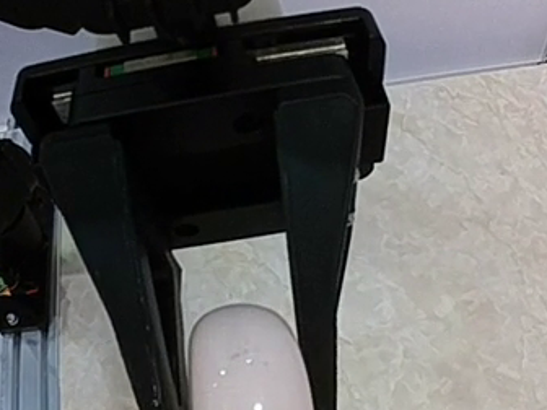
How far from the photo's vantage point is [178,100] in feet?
0.421

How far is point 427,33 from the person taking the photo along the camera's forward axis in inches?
27.75

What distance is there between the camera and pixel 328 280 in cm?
11.9

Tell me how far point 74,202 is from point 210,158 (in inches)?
1.65

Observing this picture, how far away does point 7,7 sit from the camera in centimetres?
21.8

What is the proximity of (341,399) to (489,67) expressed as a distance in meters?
0.558

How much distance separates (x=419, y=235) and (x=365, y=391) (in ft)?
0.581

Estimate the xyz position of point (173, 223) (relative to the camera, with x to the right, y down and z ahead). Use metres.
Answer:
(-0.031, 0.006, 0.168)

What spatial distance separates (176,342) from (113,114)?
6.0 centimetres

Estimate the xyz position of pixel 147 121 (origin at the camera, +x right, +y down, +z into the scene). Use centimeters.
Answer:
(-3.0, -2.0, 13.0)

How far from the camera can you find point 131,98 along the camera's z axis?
130 mm

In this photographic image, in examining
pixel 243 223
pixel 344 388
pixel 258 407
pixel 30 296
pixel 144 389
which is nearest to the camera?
pixel 258 407

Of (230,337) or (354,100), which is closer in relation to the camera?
(230,337)

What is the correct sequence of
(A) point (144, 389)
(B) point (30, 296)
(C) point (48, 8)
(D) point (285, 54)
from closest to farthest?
(A) point (144, 389), (D) point (285, 54), (C) point (48, 8), (B) point (30, 296)

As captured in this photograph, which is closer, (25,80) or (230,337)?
(230,337)

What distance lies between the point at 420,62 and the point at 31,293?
0.580 meters

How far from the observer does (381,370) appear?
0.476m

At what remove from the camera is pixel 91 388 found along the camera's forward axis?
1.538 ft

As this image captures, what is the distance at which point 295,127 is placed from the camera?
125 millimetres

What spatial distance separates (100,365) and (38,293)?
0.098m

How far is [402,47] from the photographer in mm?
717

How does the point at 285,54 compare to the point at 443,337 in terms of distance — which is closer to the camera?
the point at 285,54

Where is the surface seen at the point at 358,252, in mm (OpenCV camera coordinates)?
(86, 48, 552)
